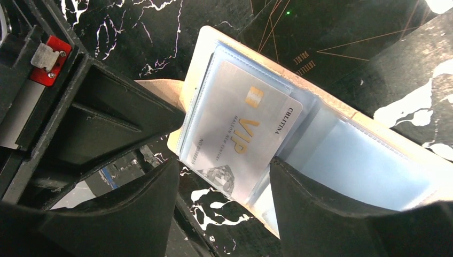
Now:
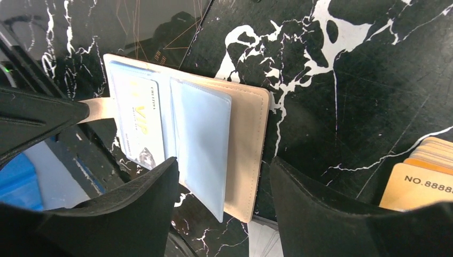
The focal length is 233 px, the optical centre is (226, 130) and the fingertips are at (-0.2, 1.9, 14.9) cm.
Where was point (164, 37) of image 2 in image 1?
[328, 37]
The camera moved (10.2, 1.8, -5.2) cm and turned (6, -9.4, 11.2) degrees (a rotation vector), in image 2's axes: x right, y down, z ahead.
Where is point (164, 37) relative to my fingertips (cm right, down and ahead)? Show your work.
In image 1: (328, 37)
Lens distortion: small
Without the rotation = (328, 37) rotated by (-6, 9.4, -11.2) degrees = (352, 36)
Parallax in x = 352 − 164 = 188 px
Pixels from centre = 352 − 226 = 126 px
Depth = (focal length × move right − pixels from centre × move ahead) / parallax = (233 × 10.2 − 126 × (-5.2)) / 188 = (2376.6 − (-655.2)) / 188 = 3031.8 / 188 = 16.1 cm
Right of the camera = (x − centre x) × depth / focal length = (164 − 226) × 16.1 / 233 = -4.3 cm
Down from the camera = (y − centre y) × depth / focal length = (37 − 130) × 16.1 / 233 = -6.4 cm
Offset = (right, down, depth) − fingertips = (-4.3, -6.4, 16.1) − (-0.2, 1.9, 14.9) = (-4.1, -8.3, 1.2) cm
Between the fingers? no
